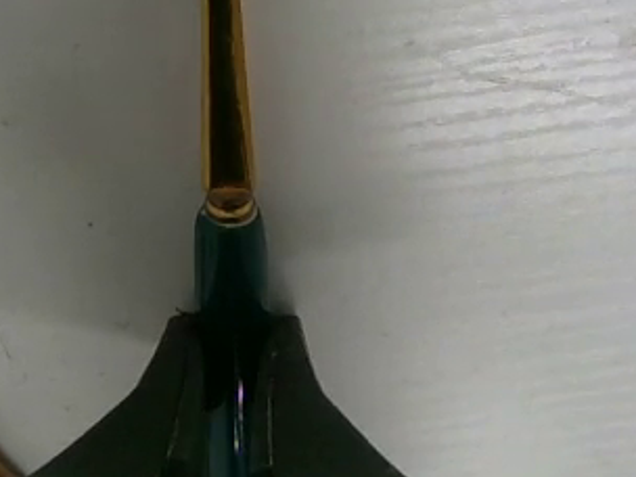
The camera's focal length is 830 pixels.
(1) Depth reading at pixel 488,162, in centimetres?
Solution: About 13 centimetres
(2) Which object, pixel 432,264 or pixel 19,9, has more distance to the camera?
Solution: Pixel 432,264
(3) I'd like the distance from the camera to pixel 450,153. In centimetres, please.
Solution: About 13 centimetres
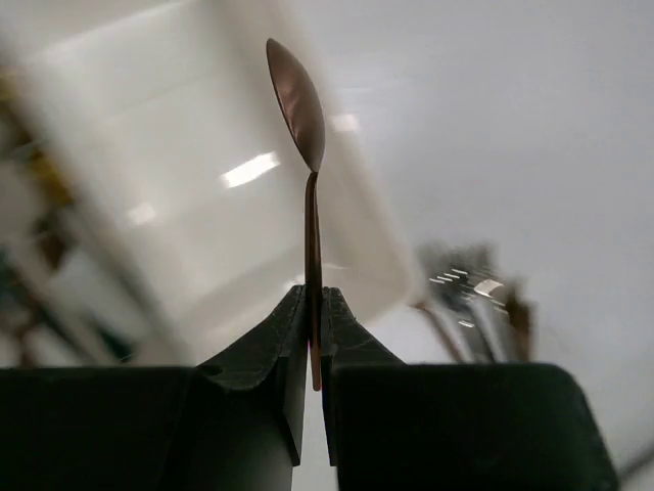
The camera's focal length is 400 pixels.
(4) Depth reading at pixel 64,266, in centimetres?
Solution: About 28 centimetres
(5) Which object, pixel 161,225 or pixel 290,313, has more distance to the camera?
Solution: Pixel 161,225
(6) I'd like the distance from the camera to pixel 329,65. In centimetres, please.
Solution: About 33 centimetres
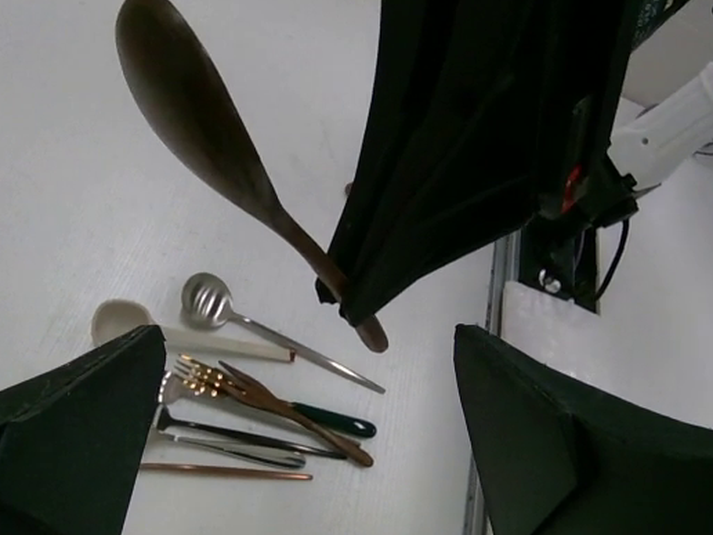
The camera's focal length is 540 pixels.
(7) Depth reading at pixel 437,111, in centimetres?
Solution: About 16 centimetres
(8) Which object, pixel 384,516 or pixel 467,358, has more distance to the camera?
Solution: Pixel 384,516
(9) I'd like the distance from the camera to pixel 419,328. In centimetres, please.
Solution: About 56 centimetres
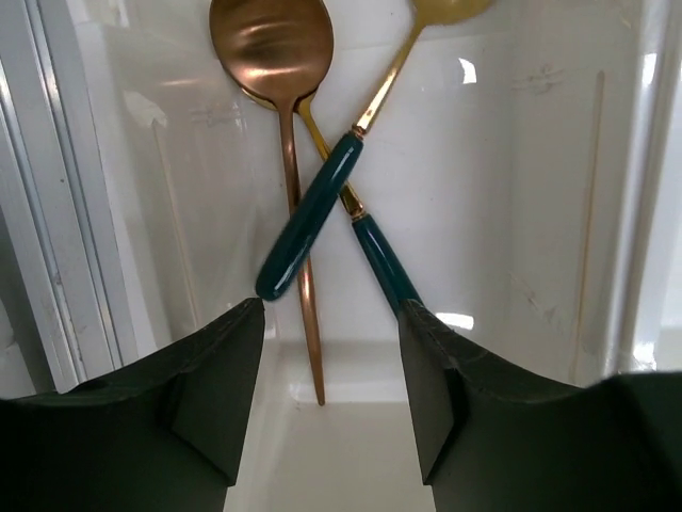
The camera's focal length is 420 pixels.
(10) Depth reading at pixel 398,441, in centimetres?
Solution: About 22 centimetres
(11) Which object, pixel 303,210 or pixel 185,54, has more distance to the camera?
Solution: Pixel 303,210
(12) I'd like the distance from the camera to pixel 278,79. In centimetres, please.
Solution: About 17 centimetres
